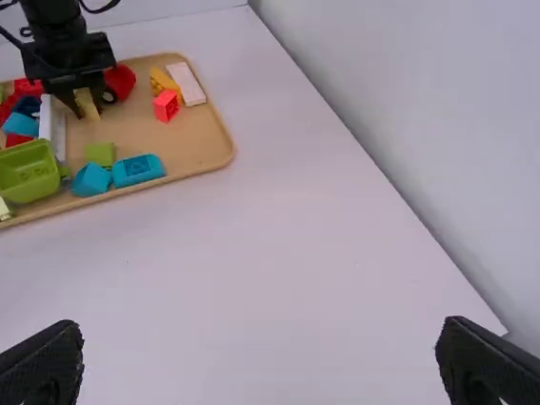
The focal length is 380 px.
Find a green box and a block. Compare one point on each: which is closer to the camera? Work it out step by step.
Green box: pixel (101, 152), depth ≈ 46.7 cm
Block: pixel (165, 103), depth ≈ 51.8 cm
Compare the depths: 46.7 < 51.8
Answer: green box
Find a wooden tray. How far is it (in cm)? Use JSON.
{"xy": [194, 145], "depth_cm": 51.7}
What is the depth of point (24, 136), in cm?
47.5
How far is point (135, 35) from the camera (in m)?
0.673
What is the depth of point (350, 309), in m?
0.397
